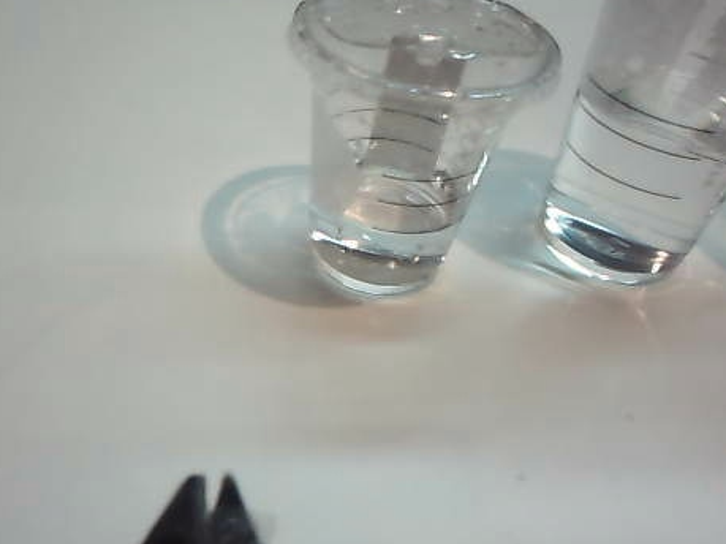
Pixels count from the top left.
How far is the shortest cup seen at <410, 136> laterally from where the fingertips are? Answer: right by 5.2 centimeters
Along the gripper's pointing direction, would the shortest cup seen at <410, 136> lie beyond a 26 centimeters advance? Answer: no
